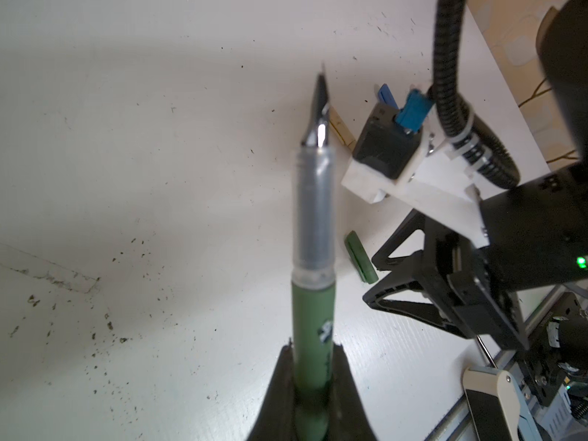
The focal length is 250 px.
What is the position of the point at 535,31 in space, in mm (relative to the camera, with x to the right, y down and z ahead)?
(521, -380, 488)

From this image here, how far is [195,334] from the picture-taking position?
0.210 metres

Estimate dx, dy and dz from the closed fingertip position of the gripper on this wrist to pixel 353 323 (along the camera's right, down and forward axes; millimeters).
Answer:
(57, 51, 162)

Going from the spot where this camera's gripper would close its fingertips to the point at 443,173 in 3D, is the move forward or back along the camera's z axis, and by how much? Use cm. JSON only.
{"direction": "forward", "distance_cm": 4.4}

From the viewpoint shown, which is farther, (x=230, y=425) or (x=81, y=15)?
(x=81, y=15)

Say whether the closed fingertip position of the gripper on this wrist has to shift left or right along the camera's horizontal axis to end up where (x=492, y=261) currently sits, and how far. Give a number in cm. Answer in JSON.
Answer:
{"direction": "right", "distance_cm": 11.0}

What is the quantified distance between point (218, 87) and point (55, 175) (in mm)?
160

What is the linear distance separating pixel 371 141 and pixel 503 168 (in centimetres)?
7.8

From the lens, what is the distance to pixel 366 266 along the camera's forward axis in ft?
0.874

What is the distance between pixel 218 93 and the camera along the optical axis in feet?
0.885

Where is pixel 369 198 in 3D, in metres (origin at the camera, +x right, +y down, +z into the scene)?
(0.048, -0.013, 0.152)

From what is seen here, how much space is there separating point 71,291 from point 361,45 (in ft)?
1.431

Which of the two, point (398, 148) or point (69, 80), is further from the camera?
point (69, 80)

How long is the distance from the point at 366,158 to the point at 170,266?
0.586 feet

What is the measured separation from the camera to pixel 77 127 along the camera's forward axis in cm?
22.0

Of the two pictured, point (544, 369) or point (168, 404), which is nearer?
point (168, 404)

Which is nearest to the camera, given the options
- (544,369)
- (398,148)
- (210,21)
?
(398,148)

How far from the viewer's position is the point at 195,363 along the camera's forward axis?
0.205 meters

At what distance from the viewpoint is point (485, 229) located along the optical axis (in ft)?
0.458

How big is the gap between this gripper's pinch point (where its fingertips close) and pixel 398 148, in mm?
107

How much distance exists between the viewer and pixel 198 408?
0.199m

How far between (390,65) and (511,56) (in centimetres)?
40.4

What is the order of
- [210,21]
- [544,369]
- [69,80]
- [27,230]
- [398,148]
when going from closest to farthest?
[398,148] < [27,230] < [69,80] < [210,21] < [544,369]

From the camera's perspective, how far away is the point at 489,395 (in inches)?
9.88

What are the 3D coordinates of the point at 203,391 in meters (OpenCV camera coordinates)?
(-0.072, 0.128, 0.202)

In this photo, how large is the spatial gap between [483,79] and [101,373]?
702 millimetres

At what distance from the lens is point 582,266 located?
4.24 inches
